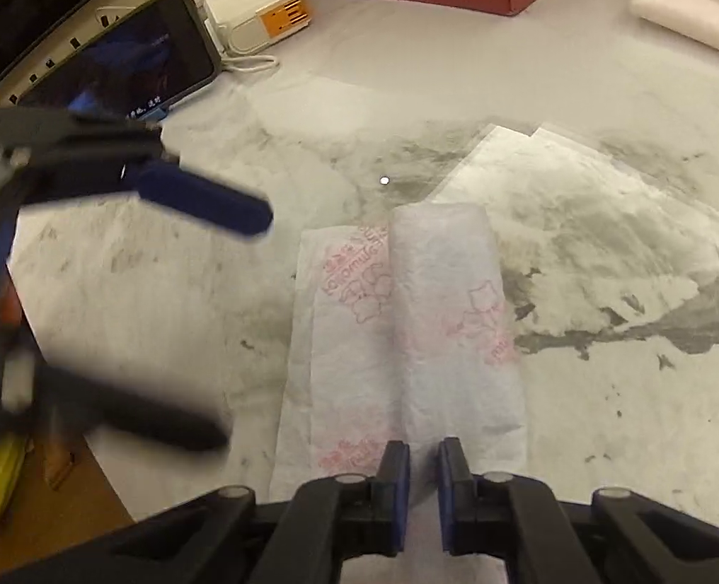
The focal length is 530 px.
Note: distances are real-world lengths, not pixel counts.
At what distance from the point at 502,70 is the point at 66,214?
30.1cm

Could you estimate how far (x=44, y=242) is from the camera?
0.331 m

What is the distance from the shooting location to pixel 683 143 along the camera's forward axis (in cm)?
20.6

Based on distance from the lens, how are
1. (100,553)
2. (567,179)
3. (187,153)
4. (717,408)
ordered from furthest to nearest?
(187,153)
(567,179)
(717,408)
(100,553)

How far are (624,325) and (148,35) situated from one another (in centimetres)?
34.4

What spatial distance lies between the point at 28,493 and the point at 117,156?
4.506 feet

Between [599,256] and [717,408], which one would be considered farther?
[599,256]

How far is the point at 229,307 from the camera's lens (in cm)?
23.6

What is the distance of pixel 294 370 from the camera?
0.205 metres

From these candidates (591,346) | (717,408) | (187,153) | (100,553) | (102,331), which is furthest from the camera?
(187,153)

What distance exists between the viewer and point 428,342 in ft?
0.535

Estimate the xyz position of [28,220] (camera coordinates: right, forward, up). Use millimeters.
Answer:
(-262, 359, 62)

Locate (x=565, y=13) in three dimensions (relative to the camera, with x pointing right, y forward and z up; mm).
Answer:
(123, 285, 180)

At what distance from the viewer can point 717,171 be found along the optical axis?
0.192 meters

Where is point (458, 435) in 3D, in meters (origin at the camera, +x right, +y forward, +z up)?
(0.028, 0.148, -0.041)

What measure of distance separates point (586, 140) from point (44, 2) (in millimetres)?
1560

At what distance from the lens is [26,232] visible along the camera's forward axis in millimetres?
350

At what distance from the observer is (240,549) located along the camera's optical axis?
0.076 m

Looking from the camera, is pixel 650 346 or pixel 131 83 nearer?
pixel 650 346

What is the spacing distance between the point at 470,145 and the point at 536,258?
0.074 meters

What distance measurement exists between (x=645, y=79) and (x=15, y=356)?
0.945 feet

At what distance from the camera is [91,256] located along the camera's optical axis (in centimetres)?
29.7

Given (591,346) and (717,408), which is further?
(591,346)
